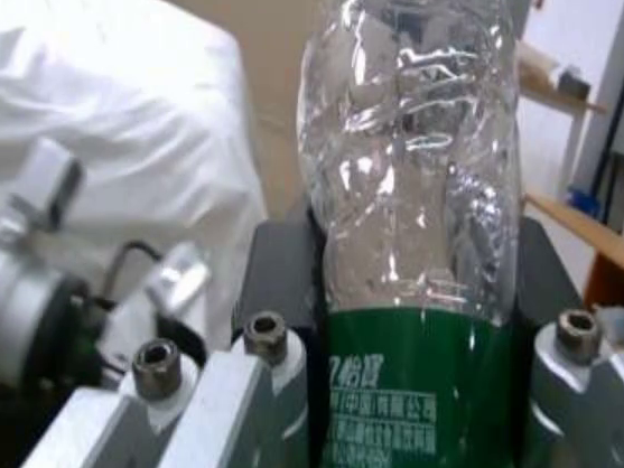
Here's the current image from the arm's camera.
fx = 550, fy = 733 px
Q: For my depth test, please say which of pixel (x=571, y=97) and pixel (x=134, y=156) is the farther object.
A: pixel (x=571, y=97)
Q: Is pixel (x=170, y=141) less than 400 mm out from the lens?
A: no
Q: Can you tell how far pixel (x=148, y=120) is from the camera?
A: about 691 mm
